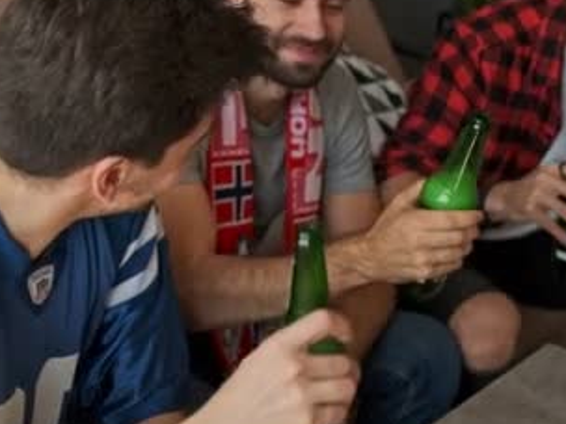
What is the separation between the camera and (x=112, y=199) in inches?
45.9

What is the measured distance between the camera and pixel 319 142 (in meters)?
1.89

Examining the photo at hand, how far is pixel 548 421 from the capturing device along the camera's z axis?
1470mm

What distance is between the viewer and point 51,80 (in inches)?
41.5

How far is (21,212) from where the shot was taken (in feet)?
3.82

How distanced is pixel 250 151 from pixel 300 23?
0.22m

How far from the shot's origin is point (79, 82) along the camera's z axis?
3.44 feet

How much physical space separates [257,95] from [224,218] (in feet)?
0.67

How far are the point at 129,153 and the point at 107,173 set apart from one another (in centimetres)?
4

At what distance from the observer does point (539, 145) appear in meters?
2.17

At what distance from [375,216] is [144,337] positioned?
672 mm

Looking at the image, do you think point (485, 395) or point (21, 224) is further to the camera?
point (485, 395)

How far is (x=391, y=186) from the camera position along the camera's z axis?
2.06m

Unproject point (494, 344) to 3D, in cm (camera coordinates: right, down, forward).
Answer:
(35, 22, 195)

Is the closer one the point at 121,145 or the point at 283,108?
the point at 121,145

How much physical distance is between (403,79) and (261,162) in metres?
0.96

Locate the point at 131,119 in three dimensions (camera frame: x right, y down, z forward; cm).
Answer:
(-14, -9, 106)

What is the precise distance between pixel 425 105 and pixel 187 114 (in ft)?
3.47

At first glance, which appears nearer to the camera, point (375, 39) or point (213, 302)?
point (213, 302)

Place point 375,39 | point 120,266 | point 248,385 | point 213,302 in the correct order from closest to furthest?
1. point 248,385
2. point 120,266
3. point 213,302
4. point 375,39

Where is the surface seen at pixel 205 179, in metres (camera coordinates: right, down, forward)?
(-0.12, -0.05, 1.80)

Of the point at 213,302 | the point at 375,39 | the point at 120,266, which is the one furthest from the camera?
the point at 375,39

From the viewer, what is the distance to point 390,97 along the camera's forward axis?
241 cm
